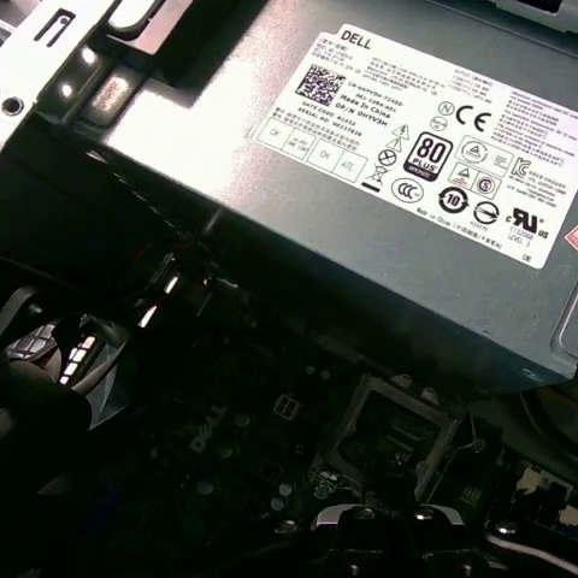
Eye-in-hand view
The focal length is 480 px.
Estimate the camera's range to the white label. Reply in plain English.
Its depth is about 0.119 m.
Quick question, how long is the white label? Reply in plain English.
Estimated 0.077 m.
